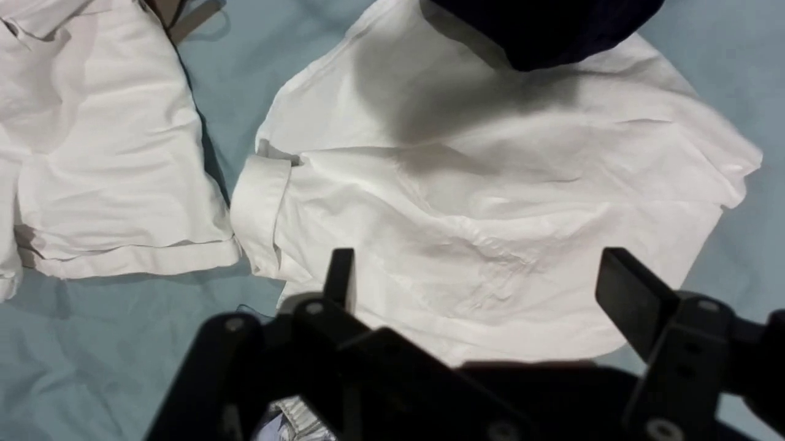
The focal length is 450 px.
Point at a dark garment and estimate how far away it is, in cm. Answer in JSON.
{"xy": [552, 27], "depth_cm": 32.9}
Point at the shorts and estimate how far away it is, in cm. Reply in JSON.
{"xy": [116, 141], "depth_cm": 42.0}
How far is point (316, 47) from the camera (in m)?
0.380
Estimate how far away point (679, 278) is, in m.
0.384
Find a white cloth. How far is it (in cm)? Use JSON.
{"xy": [490, 183], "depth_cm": 34.8}
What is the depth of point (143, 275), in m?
0.513
